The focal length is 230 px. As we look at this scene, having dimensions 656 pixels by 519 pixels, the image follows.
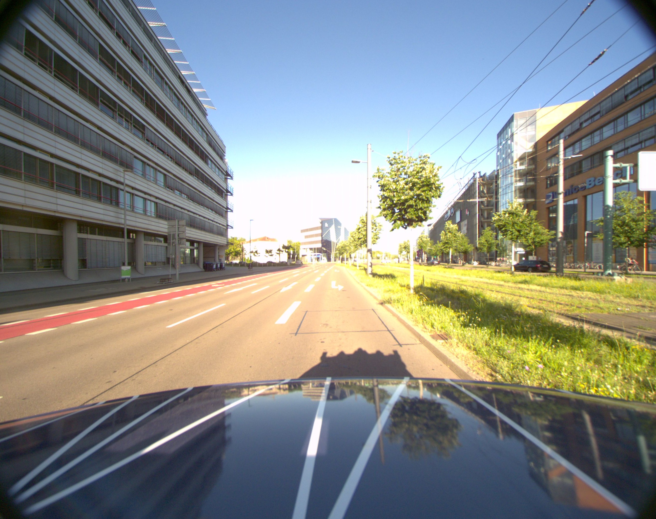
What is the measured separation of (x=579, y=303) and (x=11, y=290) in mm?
25925

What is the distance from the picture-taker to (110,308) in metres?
9.44

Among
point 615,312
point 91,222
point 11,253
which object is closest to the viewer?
point 615,312

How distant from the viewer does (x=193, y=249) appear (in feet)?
103

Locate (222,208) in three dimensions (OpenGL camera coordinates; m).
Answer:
(-18.26, 9.15, -39.32)

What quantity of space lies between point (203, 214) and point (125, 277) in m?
16.1

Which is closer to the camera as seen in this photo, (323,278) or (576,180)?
(323,278)

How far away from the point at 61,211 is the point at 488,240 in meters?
52.8

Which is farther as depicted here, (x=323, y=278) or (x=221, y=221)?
(x=221, y=221)

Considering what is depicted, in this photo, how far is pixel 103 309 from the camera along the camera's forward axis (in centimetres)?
908

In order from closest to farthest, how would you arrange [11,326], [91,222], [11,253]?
[11,326] → [11,253] → [91,222]

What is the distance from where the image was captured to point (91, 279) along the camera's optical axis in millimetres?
15959

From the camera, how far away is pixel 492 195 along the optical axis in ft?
188

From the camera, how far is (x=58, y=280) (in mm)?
13994

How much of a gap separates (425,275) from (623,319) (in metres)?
17.4

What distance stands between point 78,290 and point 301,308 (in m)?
15.8

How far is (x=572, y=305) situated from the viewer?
8646mm

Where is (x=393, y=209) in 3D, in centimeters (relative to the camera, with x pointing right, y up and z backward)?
(244, 199, -876)

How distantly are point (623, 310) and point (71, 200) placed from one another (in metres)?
27.1

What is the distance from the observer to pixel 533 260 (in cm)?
4330

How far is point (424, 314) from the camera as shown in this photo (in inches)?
225

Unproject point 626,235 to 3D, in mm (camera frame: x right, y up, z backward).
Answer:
(27039, 2404, -20959)
